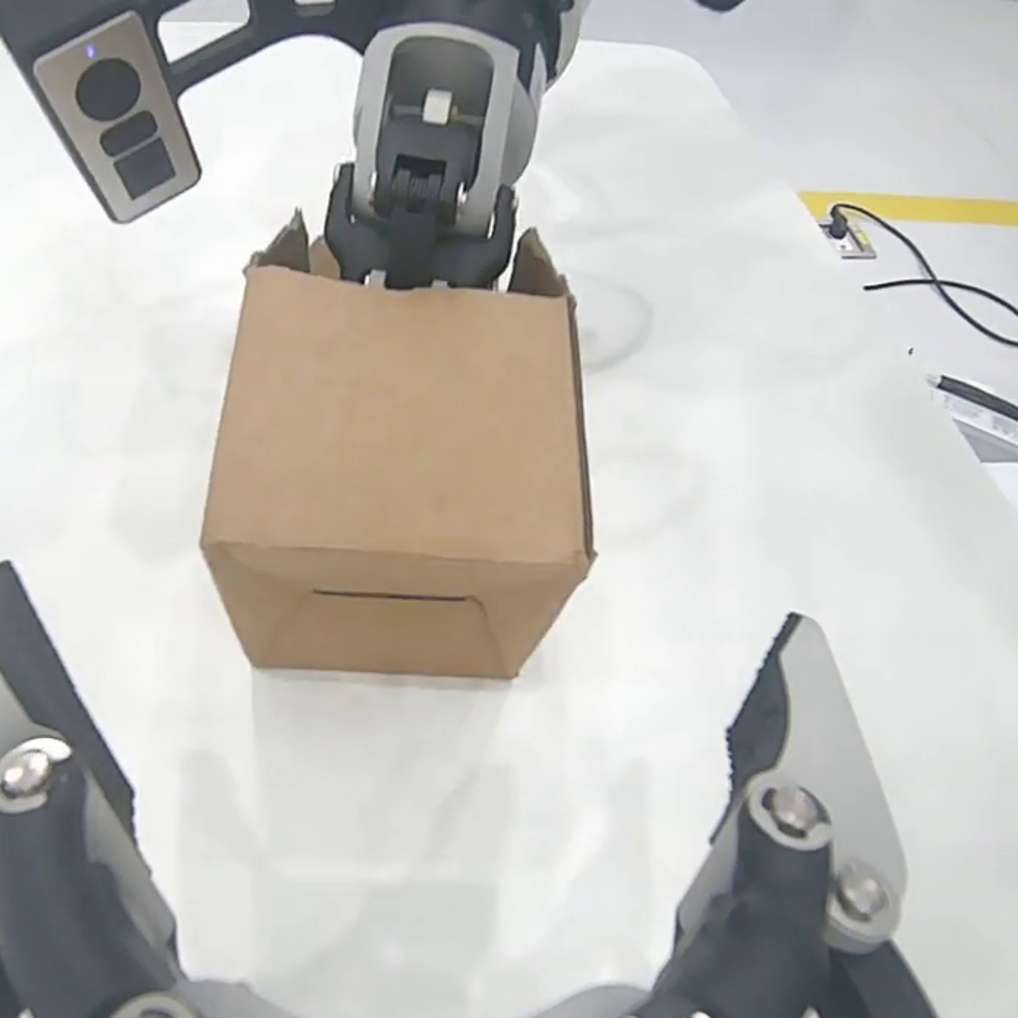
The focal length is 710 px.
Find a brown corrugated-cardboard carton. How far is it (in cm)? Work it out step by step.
Location: (396, 510)
Opposite edges: (217, 438), (584, 456)
Span in the image = √((584 - 217)² + (456 - 438)²) = 367 px
Real span ≈ 8.1 cm
Distance from the camera = focal length × real span / span in the image = 710 × 8.1 / 367 = 15.7 cm
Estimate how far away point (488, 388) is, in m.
0.16
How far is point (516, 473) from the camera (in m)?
0.15
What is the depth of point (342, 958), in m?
0.17
